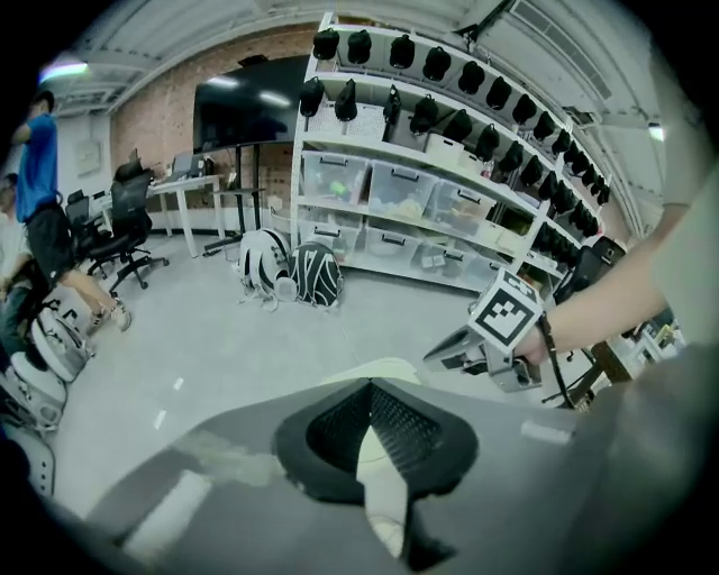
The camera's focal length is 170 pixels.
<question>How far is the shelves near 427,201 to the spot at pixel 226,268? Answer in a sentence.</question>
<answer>The spot at pixel 226,268 lies at a distance from the shelves near 427,201 of about 5.5 ft.</answer>
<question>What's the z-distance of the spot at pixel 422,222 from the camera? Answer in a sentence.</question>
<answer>Seen from the camera, the spot at pixel 422,222 lies at a depth of 3.6 ft.</answer>
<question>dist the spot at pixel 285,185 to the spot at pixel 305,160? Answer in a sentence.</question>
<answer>The straight-line distance between the spot at pixel 285,185 and the spot at pixel 305,160 is 2.7 ft.</answer>
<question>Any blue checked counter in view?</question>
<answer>no</answer>
